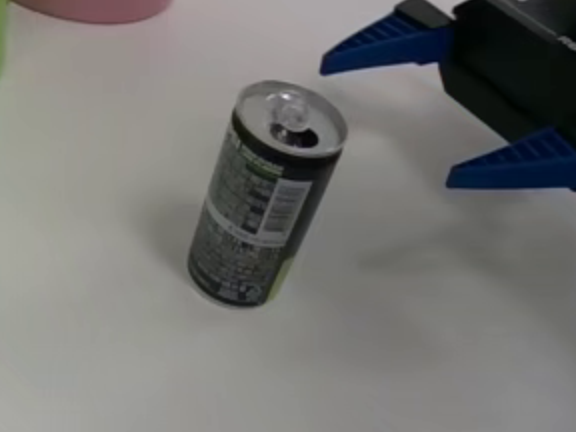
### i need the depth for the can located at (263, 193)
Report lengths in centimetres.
35 cm

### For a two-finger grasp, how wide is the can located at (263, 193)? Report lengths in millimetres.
51 mm

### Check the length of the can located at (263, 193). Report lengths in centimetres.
11 cm

